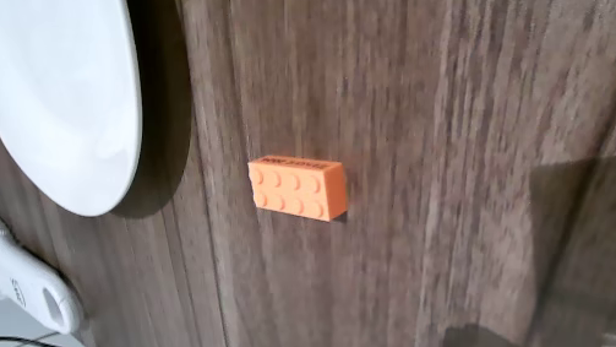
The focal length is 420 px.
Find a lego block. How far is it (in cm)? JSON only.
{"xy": [298, 186], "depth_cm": 14.1}
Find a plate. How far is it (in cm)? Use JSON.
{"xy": [52, 60], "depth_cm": 23.4}
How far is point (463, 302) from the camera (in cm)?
13.2
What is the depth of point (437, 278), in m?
0.135
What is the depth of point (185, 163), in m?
0.199
